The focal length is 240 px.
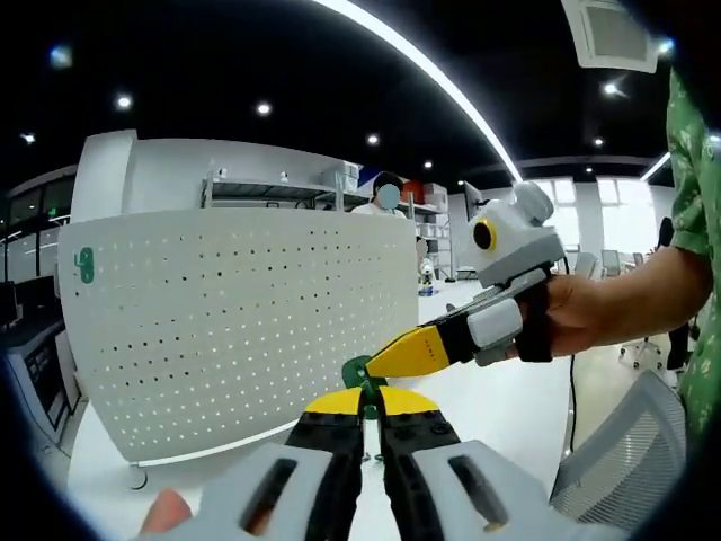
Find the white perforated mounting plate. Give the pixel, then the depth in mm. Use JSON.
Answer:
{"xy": [236, 327], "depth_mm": 295}

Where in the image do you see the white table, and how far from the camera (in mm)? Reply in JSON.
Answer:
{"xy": [496, 406], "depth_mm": 355}

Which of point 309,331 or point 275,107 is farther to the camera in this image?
point 275,107

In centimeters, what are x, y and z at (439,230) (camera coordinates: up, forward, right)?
(91.0, 456.6, 146.7)

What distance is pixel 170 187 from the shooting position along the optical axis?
1798 millimetres

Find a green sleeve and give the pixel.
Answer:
[699, 225]

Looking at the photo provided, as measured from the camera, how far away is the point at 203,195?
2078 mm

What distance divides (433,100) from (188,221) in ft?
11.00

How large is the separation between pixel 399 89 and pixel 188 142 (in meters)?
2.60

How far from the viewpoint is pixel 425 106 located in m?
2.60

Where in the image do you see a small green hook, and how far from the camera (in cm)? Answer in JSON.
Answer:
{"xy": [358, 372], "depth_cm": 12.9}

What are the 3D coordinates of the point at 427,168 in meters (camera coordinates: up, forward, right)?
(2.341, 4.711, 1.326)

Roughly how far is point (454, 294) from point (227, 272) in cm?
137.8

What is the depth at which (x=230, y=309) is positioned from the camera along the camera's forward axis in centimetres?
28.9

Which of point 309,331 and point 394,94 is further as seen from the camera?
point 394,94

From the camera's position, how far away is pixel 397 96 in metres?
2.39

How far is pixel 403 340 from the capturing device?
0.13m

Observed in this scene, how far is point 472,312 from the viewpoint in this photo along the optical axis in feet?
0.41

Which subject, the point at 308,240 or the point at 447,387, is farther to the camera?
the point at 447,387

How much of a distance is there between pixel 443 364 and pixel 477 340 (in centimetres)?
2.3

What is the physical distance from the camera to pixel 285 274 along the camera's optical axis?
34.9 centimetres
